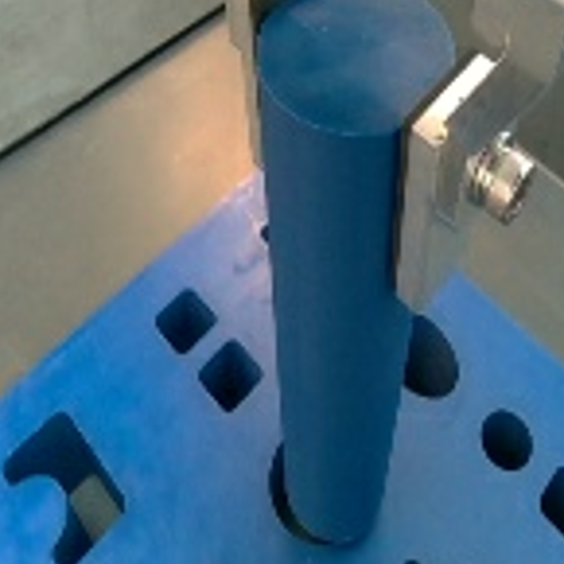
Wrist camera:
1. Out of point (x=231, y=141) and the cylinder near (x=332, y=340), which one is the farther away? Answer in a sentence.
That's point (x=231, y=141).
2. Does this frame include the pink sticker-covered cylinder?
No.
